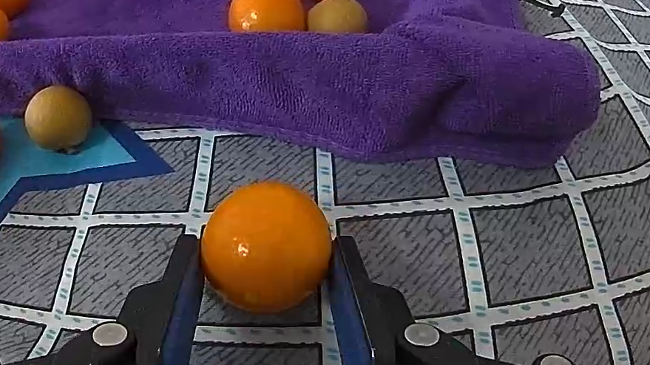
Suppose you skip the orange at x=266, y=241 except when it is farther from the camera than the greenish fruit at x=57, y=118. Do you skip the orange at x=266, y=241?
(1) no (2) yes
2
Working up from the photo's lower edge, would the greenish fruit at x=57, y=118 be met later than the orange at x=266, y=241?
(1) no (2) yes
2
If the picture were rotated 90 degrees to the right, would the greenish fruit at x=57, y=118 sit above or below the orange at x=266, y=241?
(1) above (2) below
1
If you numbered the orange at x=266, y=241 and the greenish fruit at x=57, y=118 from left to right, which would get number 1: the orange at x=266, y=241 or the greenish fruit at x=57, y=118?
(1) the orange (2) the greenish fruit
2
